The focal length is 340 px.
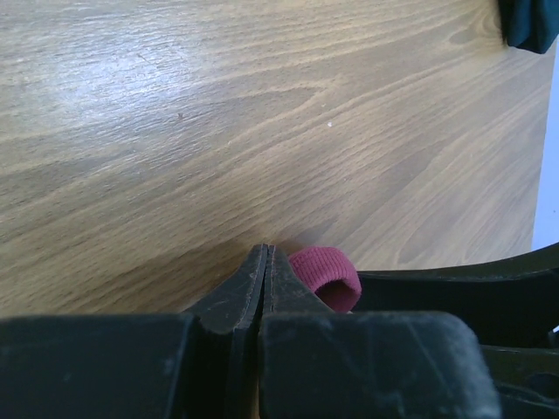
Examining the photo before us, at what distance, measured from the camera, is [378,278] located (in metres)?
0.155

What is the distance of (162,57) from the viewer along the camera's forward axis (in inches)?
4.69

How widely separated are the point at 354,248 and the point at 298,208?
6.0cm

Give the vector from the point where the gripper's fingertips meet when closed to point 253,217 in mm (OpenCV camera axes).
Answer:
(-7, -15, 11)

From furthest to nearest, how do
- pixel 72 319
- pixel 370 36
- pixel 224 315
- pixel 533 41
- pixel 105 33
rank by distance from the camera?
1. pixel 533 41
2. pixel 370 36
3. pixel 105 33
4. pixel 224 315
5. pixel 72 319

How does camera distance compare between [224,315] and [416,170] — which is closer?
[224,315]

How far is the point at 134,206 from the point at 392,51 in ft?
0.567

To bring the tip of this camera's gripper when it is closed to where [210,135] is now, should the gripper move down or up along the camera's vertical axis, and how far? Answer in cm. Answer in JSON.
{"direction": "up", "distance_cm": 4.8}

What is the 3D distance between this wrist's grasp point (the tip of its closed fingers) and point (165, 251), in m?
0.043

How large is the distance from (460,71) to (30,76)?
0.920 ft

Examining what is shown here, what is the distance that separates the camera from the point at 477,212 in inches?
13.75

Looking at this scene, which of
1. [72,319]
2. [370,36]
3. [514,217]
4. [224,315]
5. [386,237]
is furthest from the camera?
[514,217]

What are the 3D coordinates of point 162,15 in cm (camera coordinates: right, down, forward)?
(-4.1, -6.8, 11.6)

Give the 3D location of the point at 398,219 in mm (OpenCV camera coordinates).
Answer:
(85, 4, 248)

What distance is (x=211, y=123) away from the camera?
0.136 meters

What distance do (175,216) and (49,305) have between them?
0.168 feet

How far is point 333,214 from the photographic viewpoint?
19.8 centimetres

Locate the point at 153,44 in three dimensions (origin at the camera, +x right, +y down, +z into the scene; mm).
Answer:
(-44, -58, 116)

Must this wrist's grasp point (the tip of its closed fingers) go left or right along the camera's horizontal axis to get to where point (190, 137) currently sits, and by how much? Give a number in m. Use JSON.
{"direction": "left", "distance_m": 0.029}

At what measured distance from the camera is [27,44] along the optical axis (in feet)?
0.312

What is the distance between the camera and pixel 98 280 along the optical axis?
120mm

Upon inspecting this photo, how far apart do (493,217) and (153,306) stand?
38.5 centimetres

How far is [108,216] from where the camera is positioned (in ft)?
0.387

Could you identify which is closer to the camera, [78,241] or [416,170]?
[78,241]

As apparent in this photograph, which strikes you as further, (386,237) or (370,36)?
(386,237)

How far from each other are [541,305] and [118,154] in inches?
6.56

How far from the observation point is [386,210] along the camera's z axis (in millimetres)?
234
